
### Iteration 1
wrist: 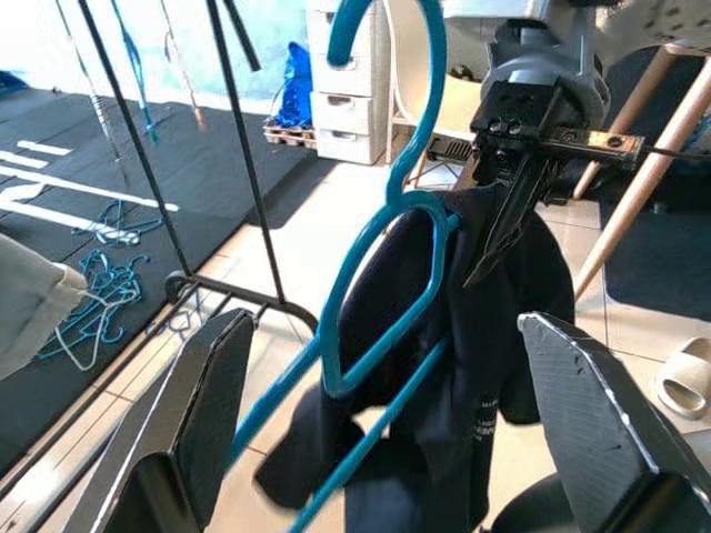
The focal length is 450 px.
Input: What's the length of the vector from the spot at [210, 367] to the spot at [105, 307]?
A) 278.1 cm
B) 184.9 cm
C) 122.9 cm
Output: C) 122.9 cm
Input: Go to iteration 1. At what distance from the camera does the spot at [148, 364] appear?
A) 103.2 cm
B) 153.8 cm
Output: A) 103.2 cm

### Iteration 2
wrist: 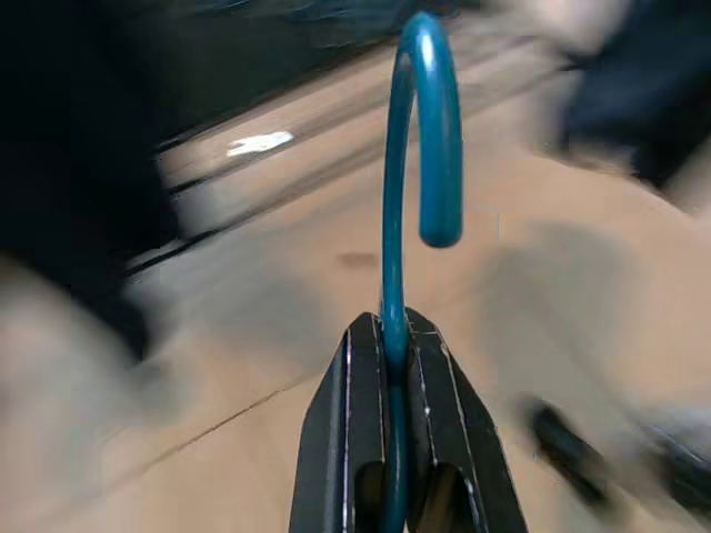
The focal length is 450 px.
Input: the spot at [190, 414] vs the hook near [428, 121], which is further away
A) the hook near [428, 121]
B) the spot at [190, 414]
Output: B) the spot at [190, 414]

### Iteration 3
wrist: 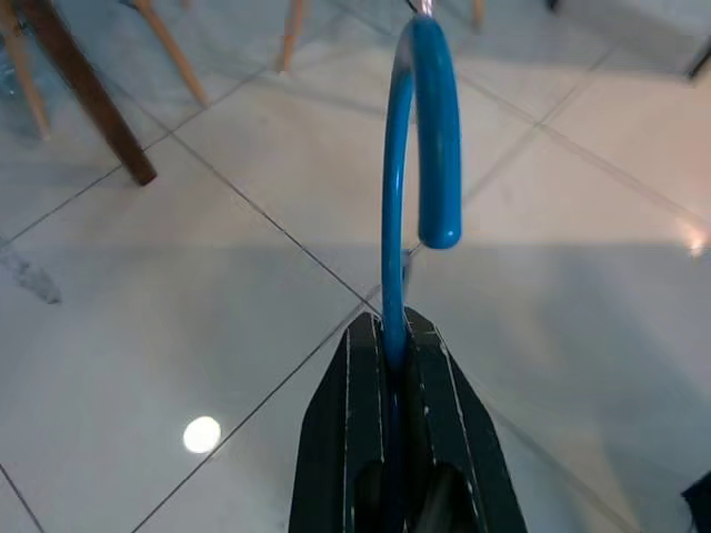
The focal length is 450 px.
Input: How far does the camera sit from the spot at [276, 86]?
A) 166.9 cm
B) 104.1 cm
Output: B) 104.1 cm

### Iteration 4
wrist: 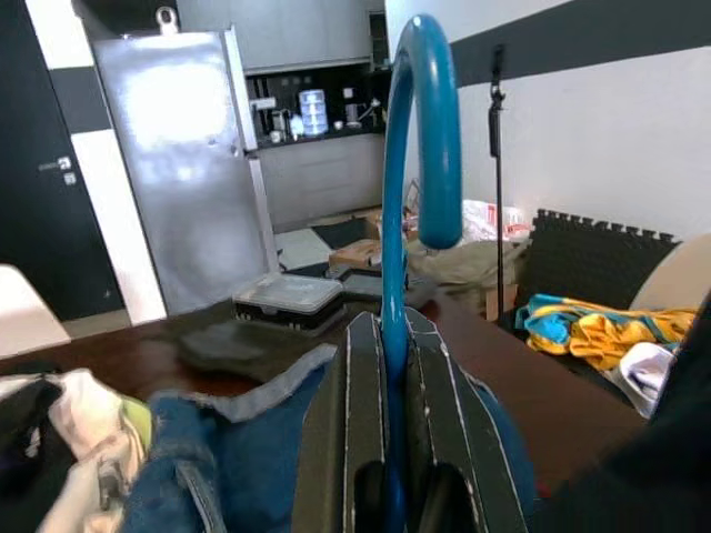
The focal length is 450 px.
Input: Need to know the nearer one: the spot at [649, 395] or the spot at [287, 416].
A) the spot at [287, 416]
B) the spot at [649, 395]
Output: A) the spot at [287, 416]
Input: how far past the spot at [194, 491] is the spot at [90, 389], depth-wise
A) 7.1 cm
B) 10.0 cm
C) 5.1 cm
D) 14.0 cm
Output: B) 10.0 cm
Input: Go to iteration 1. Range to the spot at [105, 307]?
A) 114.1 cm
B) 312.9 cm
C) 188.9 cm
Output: A) 114.1 cm
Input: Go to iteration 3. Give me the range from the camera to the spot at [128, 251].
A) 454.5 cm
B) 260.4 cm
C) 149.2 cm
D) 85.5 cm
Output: D) 85.5 cm
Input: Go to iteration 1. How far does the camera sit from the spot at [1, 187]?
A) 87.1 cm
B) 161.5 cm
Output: B) 161.5 cm
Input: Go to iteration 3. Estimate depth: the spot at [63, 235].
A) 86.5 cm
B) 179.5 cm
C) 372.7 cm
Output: A) 86.5 cm
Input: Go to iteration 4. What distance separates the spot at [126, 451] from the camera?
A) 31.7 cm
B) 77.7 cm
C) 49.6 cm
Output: A) 31.7 cm
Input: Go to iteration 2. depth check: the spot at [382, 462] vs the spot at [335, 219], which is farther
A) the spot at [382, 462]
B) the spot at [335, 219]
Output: B) the spot at [335, 219]
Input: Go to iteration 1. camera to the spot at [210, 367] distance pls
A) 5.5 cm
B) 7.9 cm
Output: B) 7.9 cm
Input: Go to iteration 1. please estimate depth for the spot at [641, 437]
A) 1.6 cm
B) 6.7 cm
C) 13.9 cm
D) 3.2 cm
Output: B) 6.7 cm
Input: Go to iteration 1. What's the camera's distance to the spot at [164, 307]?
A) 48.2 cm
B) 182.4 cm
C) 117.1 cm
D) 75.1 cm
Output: C) 117.1 cm
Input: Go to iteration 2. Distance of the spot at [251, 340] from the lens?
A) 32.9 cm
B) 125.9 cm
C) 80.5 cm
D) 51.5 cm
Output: C) 80.5 cm
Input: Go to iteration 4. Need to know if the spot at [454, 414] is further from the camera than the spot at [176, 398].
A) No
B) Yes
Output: A) No
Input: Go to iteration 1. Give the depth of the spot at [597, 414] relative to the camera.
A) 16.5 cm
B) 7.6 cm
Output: B) 7.6 cm
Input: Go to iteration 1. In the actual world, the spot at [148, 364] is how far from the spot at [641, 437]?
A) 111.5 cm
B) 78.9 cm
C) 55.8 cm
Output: A) 111.5 cm
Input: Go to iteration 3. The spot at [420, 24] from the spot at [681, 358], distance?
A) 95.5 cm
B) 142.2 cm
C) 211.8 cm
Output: A) 95.5 cm
